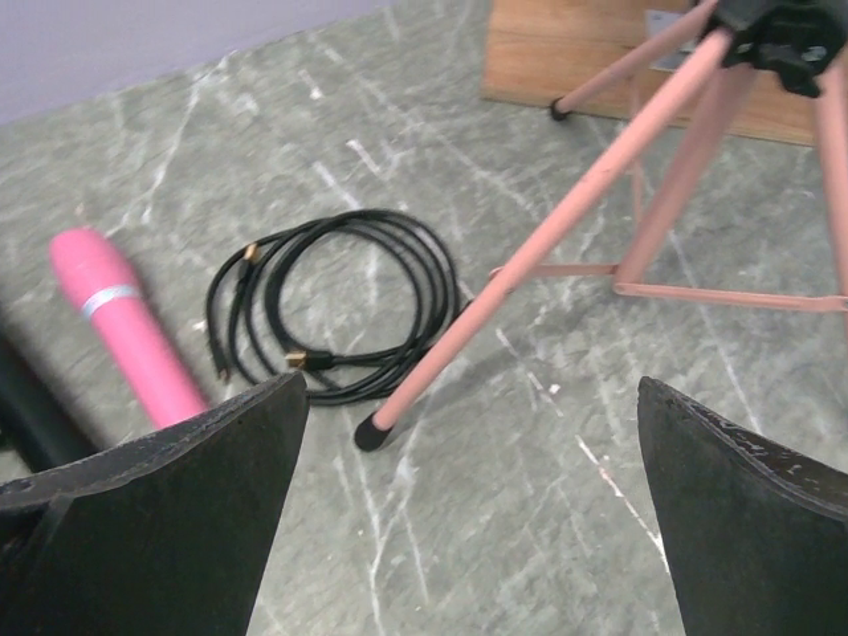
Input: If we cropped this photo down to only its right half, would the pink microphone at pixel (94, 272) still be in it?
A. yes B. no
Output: B
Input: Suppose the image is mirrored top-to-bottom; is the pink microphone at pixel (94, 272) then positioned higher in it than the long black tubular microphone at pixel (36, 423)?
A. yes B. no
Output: B
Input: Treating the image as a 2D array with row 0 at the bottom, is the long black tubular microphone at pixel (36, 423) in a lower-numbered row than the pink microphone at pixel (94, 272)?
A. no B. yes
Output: B
